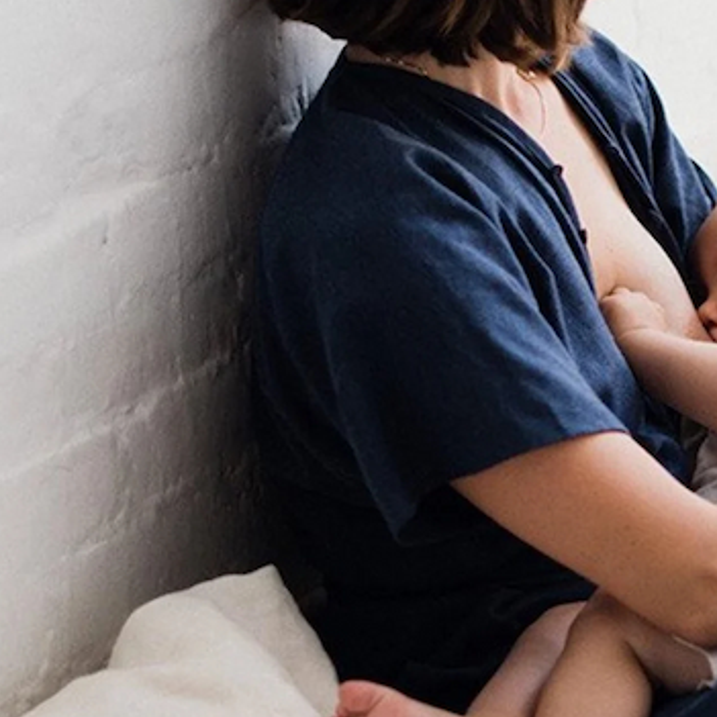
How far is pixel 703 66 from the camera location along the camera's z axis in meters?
2.43

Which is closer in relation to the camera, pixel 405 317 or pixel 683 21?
pixel 405 317

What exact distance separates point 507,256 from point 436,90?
0.16 m

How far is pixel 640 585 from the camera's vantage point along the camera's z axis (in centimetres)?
144

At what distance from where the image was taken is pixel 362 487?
1582 millimetres

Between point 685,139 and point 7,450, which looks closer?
point 7,450

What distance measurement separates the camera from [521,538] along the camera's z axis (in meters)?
1.48

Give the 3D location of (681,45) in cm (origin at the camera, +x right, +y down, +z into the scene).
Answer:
(35, -34, 239)

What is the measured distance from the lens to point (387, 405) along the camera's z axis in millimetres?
1457

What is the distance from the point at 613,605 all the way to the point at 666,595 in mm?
78

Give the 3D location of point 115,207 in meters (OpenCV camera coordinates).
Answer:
(-0.17, -0.11, 1.58)

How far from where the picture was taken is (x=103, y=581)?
64.5 inches

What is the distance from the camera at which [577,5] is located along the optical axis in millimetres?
1585

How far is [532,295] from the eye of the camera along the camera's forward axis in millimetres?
1508

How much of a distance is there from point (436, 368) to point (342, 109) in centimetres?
25

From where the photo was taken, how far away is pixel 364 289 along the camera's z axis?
1.46 metres

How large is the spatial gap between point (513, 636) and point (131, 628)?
276 mm

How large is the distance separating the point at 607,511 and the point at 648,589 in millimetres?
59

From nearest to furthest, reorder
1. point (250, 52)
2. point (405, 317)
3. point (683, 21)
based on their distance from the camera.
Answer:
point (405, 317) < point (250, 52) < point (683, 21)

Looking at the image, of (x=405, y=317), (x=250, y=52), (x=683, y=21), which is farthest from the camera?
(x=683, y=21)

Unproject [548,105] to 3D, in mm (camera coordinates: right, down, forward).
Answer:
(152, -203, 1759)

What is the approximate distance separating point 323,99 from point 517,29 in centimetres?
15

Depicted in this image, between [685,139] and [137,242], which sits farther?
[685,139]
